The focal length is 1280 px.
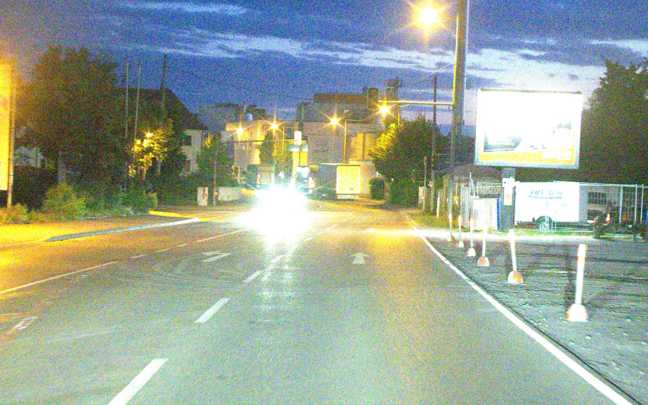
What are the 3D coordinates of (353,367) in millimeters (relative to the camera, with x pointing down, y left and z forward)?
(1365, -247, 10689)

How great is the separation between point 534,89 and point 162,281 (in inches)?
1193

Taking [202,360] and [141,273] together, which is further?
[141,273]

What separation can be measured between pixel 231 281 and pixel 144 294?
9.21 feet

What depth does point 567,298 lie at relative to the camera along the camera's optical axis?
1812 centimetres

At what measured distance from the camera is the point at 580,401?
9235mm

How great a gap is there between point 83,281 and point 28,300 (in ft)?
9.98

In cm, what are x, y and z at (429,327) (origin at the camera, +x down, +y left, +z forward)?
(134, -114, 1391)

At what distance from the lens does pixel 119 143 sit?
174 ft

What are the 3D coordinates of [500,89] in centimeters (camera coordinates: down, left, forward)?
(-419, -658, 4764)

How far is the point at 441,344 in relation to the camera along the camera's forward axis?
482 inches

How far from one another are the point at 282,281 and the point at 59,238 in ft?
49.9

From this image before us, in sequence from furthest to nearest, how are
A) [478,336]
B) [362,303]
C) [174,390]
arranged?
[362,303] → [478,336] → [174,390]

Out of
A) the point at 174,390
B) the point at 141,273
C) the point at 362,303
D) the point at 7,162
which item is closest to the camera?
the point at 174,390

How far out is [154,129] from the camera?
62.6 meters

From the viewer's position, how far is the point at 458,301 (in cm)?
1704

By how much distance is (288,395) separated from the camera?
9328mm

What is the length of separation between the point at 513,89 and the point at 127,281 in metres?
30.3

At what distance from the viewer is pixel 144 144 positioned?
200 ft

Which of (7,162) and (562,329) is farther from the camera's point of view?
(7,162)

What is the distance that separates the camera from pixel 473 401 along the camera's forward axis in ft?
29.9

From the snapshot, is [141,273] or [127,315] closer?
[127,315]

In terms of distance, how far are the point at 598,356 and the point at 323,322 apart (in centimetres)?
342
